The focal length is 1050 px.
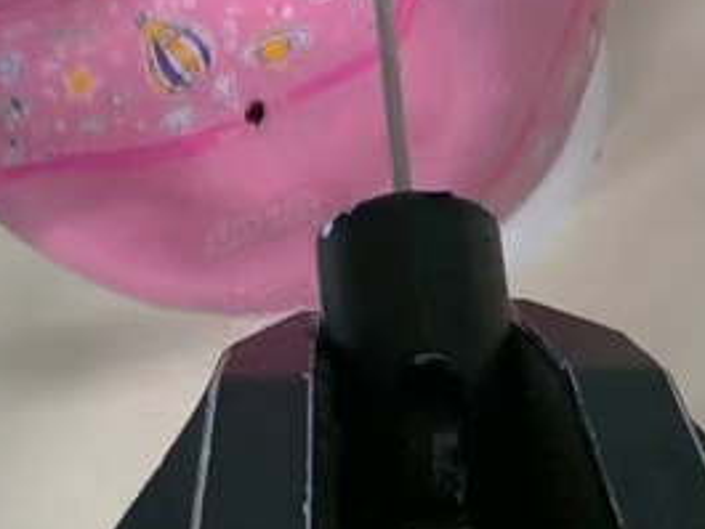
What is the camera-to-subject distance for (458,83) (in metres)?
0.21

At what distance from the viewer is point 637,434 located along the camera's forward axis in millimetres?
73

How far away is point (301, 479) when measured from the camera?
0.232ft

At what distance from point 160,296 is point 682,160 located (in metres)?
0.13

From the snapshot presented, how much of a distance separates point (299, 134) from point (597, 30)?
69 mm

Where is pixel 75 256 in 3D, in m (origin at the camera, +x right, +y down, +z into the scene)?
(-0.068, -0.002, 0.252)

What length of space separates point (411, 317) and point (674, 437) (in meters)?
0.02

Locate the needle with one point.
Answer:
[392, 102]

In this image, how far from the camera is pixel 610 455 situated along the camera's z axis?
71mm

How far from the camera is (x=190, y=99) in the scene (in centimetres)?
25.4

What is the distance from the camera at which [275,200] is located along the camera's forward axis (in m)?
0.23

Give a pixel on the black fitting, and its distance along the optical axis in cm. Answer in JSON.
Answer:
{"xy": [408, 285], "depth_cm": 9.0}

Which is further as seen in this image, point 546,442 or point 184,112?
point 184,112

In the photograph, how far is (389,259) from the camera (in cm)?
9.2

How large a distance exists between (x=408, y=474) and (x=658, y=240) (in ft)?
0.59

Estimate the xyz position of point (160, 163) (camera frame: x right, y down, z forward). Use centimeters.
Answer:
(-4.7, -2.5, 25.1)

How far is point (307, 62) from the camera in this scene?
0.24m
